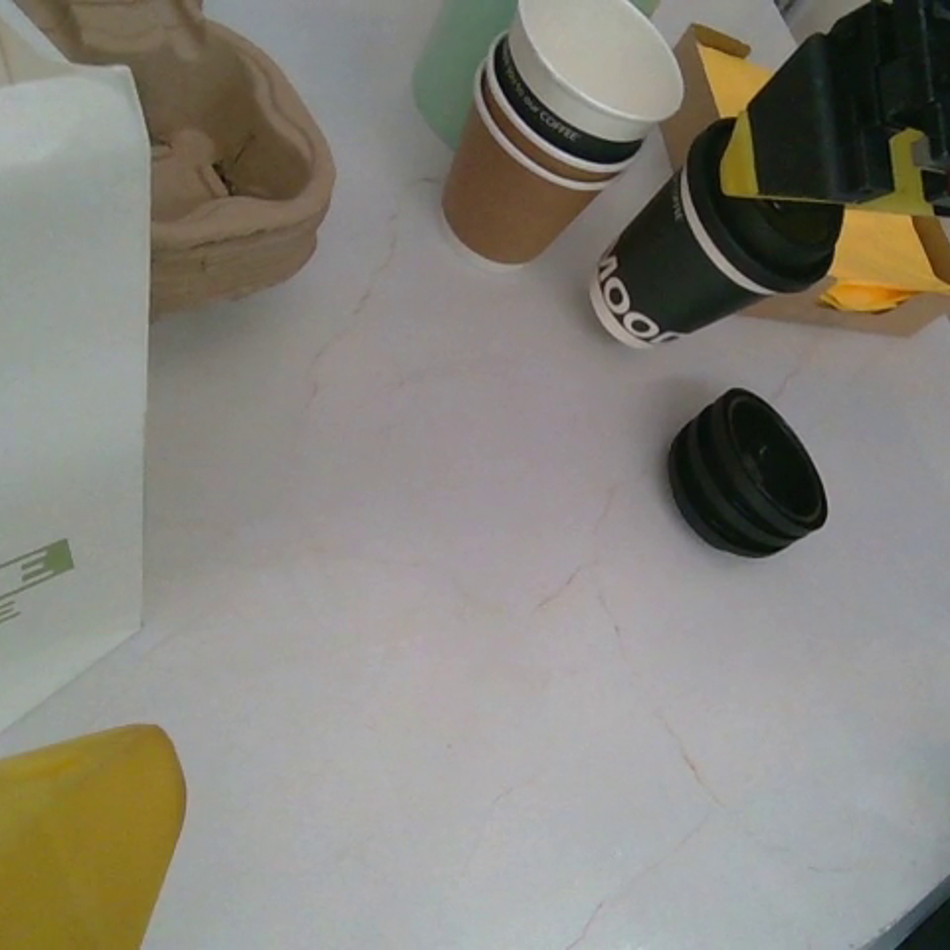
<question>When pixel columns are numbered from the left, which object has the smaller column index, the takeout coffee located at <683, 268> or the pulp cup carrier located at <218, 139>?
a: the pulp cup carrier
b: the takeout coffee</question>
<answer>a</answer>
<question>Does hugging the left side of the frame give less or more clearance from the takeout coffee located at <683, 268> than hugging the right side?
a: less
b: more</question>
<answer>b</answer>
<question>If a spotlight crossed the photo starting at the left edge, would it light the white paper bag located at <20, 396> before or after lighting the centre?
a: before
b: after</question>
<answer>a</answer>
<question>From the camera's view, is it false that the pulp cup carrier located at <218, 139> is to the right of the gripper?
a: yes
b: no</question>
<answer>a</answer>
